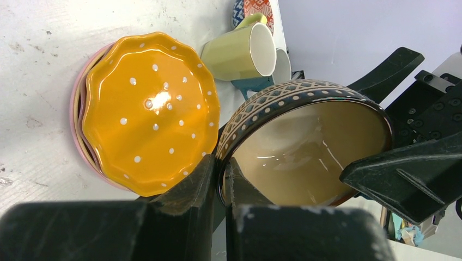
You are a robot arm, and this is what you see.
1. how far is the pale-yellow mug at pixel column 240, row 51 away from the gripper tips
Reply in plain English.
The separation between the fingertips and the pale-yellow mug at pixel column 240, row 51 measures 24.3 centimetres.
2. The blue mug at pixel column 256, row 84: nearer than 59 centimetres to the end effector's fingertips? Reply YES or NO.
YES
